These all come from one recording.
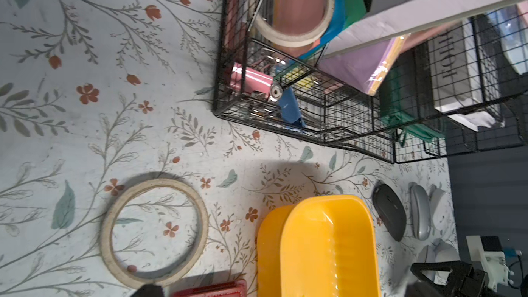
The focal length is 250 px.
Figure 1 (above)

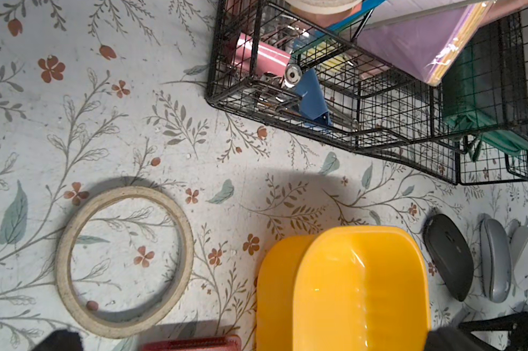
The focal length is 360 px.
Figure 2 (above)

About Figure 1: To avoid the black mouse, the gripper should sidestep left.
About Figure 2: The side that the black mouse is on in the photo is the right.
